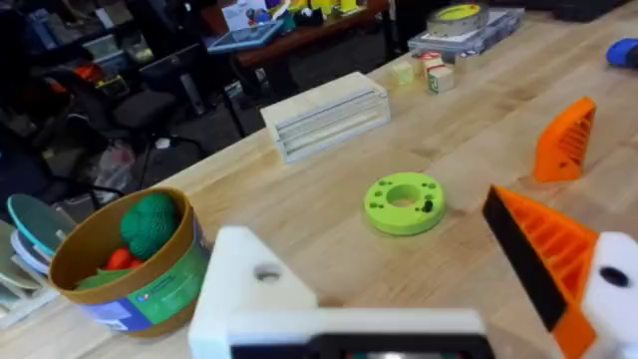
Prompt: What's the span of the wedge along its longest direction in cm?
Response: 8.3

